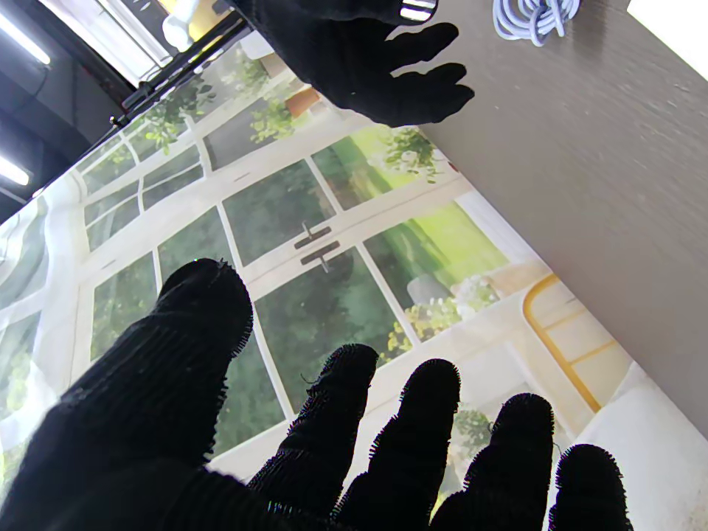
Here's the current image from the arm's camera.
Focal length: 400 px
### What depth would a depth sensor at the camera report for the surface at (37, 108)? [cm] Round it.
321 cm

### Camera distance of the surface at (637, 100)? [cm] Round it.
23 cm

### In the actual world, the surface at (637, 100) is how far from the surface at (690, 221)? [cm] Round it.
8 cm

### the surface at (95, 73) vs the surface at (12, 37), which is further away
The surface at (95, 73)

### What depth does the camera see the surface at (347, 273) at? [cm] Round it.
64 cm

